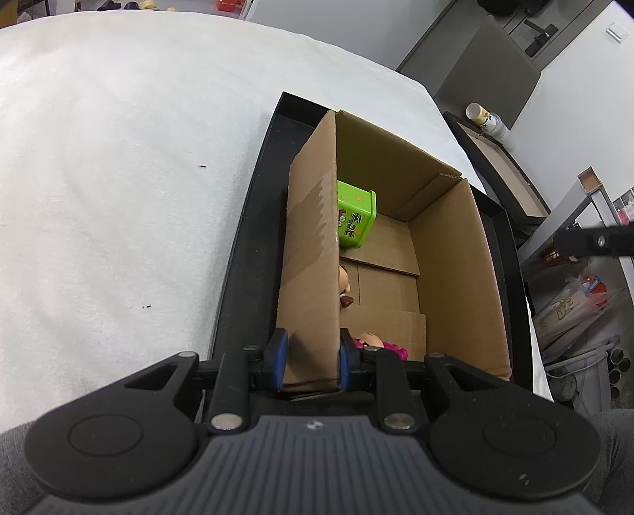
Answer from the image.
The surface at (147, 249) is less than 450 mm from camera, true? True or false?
True.

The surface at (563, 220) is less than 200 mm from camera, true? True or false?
False.

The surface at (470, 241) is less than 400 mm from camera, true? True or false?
True.

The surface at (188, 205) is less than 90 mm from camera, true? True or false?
False.

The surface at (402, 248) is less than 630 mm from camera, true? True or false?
True.

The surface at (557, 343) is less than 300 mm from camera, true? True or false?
False.

